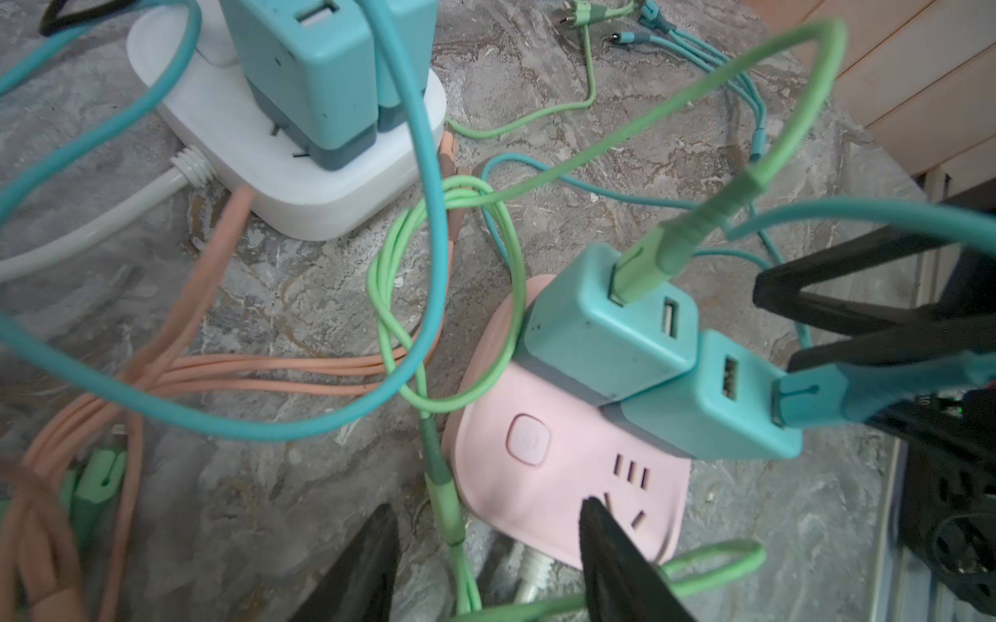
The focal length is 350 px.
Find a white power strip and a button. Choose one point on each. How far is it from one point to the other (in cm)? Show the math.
White power strip: at (313, 203), depth ≈ 12.8 cm
Button: at (527, 443), depth ≈ 12.8 cm
Difference in the image plane ≈ 11.4 cm
Depth difference = 12.8 - 12.8 = 0.0 cm
Total distance = √(difference in the image plane² + depth difference²) = √(11.4² + 0.0²) = 11.4 cm
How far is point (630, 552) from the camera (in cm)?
7.3
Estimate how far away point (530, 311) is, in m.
0.13
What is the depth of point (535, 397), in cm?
13.4
